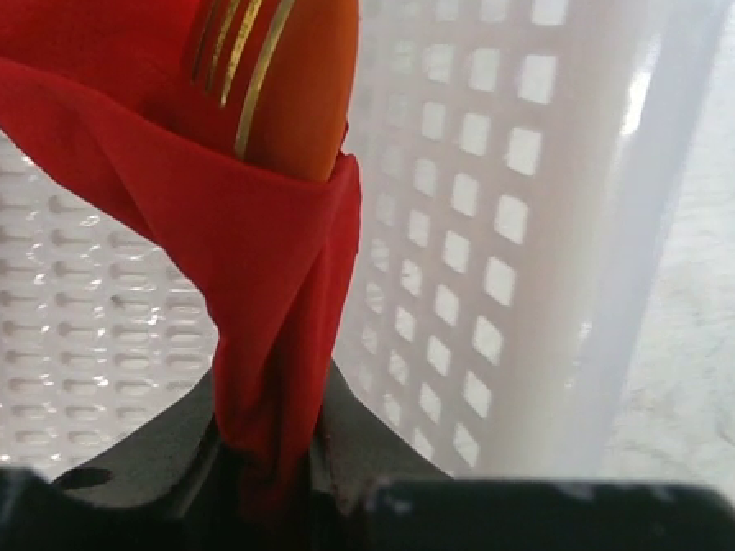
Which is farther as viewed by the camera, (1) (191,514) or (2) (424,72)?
(2) (424,72)

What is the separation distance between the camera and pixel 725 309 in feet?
0.745

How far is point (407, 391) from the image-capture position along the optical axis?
0.219 meters

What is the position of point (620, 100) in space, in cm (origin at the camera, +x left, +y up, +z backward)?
(-7.3, 5.1, -19.4)

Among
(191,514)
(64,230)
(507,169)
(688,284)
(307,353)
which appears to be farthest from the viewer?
(688,284)

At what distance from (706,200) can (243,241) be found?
7.05 inches

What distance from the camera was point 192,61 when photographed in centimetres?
8.3

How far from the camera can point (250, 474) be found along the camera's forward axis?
9.2 centimetres

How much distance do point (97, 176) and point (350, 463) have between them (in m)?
0.049

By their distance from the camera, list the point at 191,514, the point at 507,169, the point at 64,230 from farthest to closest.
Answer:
the point at 507,169 > the point at 64,230 > the point at 191,514

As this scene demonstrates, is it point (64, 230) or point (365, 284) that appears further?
point (365, 284)

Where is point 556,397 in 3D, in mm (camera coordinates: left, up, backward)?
(-65, -42, -230)

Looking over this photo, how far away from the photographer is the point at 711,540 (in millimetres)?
33

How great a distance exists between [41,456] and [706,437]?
0.769ft

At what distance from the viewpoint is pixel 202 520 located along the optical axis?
0.069m

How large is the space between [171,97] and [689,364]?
211mm

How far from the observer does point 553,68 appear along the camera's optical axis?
0.613ft

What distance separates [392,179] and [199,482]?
5.25 inches

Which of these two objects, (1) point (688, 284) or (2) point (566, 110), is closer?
(2) point (566, 110)

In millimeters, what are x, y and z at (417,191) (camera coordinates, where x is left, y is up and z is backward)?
(-14, 25, -193)

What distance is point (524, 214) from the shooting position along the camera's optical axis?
0.202 metres

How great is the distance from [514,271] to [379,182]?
5.3 cm

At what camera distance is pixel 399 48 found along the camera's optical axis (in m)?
0.177
